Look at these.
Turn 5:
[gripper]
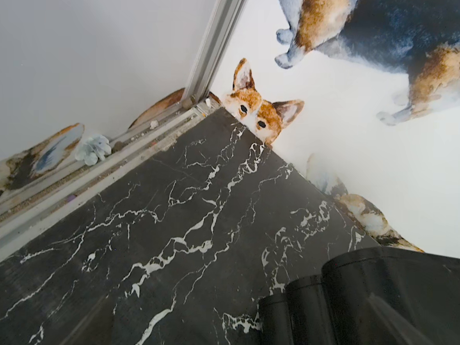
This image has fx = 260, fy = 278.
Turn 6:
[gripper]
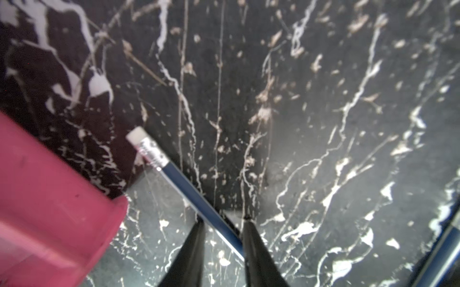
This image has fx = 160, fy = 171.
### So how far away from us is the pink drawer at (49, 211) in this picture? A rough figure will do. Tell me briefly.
Estimated at 2 in.

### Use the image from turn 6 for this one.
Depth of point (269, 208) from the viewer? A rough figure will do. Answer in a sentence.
I'd say 3 in.

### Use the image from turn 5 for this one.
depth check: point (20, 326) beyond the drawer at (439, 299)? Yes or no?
yes

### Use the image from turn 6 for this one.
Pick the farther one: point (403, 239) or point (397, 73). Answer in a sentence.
That would be point (403, 239).

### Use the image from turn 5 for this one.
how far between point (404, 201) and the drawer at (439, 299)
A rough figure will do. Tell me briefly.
About 12 in.

